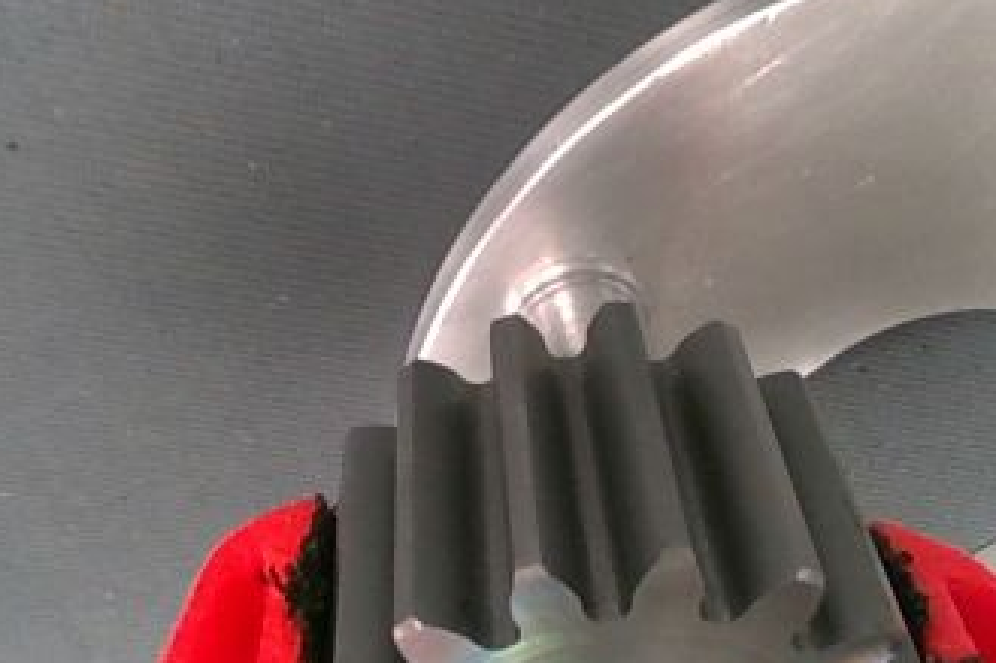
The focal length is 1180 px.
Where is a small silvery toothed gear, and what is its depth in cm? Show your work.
Position in the image: (625, 652)
Edge pixels: (340, 605), (894, 605)
Apparent size = 894 − 340 = 554 px
True size ≈ 3.6 cm
Depth = focal length × true size ÷ apparent size = 1180 × 3.6 ÷ 554 = 7.7 cm
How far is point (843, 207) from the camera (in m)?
0.128
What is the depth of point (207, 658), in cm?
7.6
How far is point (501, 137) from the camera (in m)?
0.128
